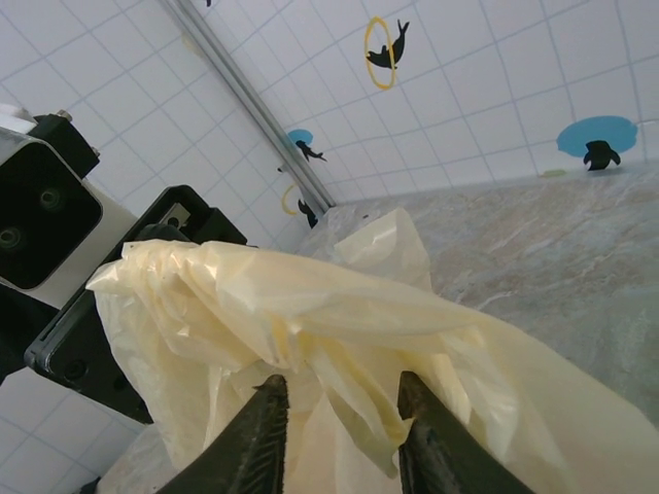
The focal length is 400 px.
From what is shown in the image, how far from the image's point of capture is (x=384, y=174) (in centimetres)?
78.9

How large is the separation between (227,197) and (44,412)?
47.2 cm

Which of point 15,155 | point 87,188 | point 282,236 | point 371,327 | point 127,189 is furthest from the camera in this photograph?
point 282,236

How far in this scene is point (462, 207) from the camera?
616 millimetres

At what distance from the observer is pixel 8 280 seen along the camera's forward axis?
0.437 feet

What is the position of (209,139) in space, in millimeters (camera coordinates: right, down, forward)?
(-245, -214, 794)

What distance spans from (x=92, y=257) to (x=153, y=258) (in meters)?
0.092

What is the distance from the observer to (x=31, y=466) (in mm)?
611

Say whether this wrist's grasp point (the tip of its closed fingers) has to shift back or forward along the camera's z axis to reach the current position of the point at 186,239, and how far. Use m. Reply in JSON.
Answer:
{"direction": "forward", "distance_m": 0.074}

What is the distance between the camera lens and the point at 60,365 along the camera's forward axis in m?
0.147

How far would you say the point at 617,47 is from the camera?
0.430 m

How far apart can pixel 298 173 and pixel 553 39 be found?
0.563 metres

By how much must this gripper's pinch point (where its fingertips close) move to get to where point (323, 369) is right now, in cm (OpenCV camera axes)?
(-0.4, -0.7, -0.4)

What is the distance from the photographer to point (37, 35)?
24.31 inches

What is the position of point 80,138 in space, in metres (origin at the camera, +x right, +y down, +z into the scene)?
(-0.095, -0.041, 0.149)

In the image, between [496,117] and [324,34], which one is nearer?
[496,117]

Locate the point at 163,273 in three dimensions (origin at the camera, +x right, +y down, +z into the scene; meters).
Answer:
(-0.043, 0.006, 0.100)

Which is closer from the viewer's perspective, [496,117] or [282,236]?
[496,117]

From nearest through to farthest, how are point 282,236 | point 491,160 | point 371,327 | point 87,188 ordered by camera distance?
1. point 371,327
2. point 87,188
3. point 491,160
4. point 282,236

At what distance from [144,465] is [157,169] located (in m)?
0.488

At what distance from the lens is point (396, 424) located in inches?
3.41

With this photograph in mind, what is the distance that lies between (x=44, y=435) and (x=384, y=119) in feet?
2.446

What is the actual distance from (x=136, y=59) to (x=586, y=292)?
77.3 cm

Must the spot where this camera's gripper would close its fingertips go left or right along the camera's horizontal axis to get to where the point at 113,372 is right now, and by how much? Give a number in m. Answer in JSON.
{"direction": "left", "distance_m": 0.092}

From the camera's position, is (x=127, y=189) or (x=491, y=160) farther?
(x=127, y=189)

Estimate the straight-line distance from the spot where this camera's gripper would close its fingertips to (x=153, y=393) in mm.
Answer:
76

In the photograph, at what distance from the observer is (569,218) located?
1.545 feet
